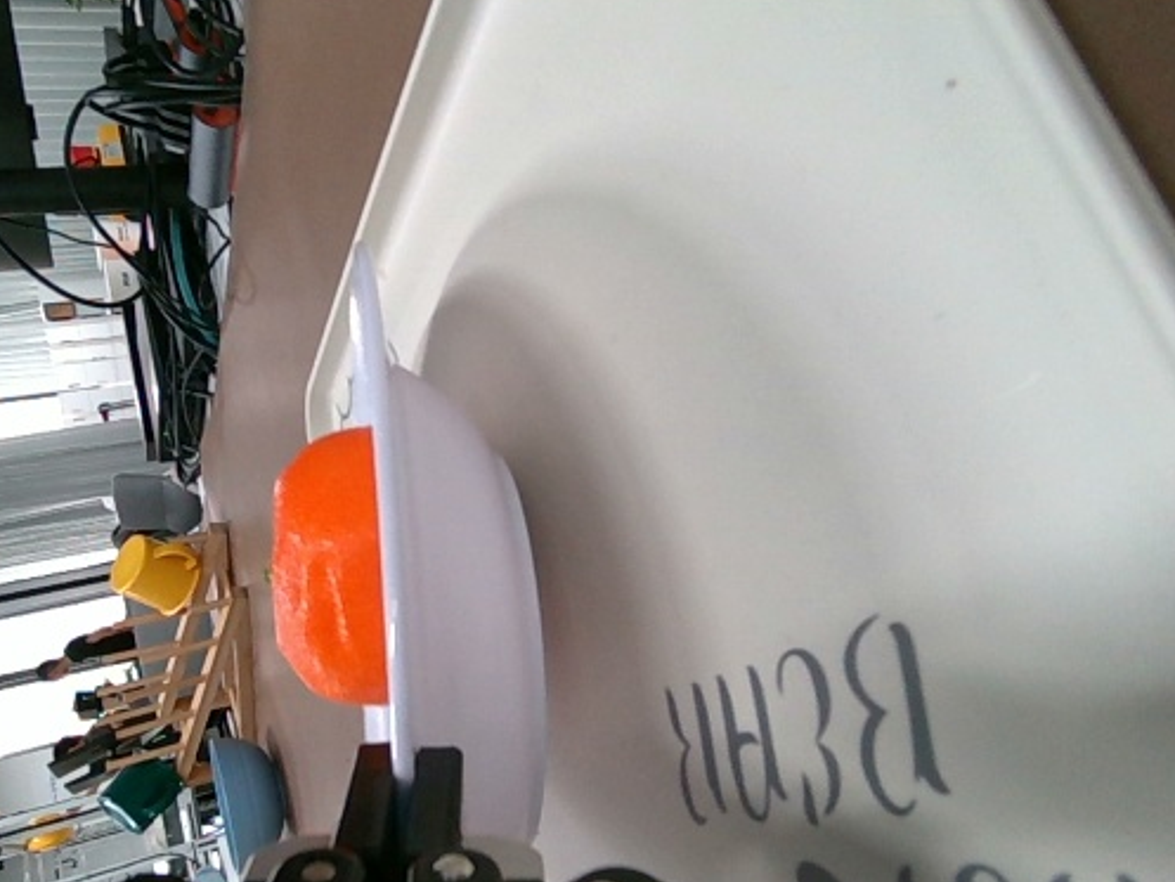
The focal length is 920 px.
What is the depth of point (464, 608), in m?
0.17
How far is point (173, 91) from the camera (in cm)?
59.2
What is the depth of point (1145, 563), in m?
0.10
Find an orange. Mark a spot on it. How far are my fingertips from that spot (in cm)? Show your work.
Where the fingertips would meet: pixel (411, 793), depth ≈ 16.4 cm
Orange: pixel (327, 545), depth ≈ 22.5 cm
Ahead = object depth - fingertip depth = 22.5 - 16.4 = 6.1 cm
Right of the fingertips ≈ -2.4 cm
Down from the fingertips ≈ -3.9 cm
Distance = √(ahead² + right² + down²) = √(6.1² + (-2.4)² + (-3.9)²) = 7.6 cm
